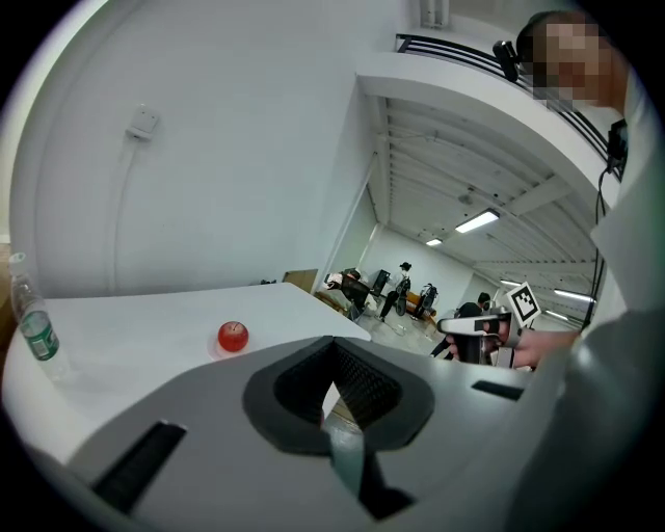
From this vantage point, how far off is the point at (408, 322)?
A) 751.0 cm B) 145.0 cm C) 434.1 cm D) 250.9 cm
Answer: C
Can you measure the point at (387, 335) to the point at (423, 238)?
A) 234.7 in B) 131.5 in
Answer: B
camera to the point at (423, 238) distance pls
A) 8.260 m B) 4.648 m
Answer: B
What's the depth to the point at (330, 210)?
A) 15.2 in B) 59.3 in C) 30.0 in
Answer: B
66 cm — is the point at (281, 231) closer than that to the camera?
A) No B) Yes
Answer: A
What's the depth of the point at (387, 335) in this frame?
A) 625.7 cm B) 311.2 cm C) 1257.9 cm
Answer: B
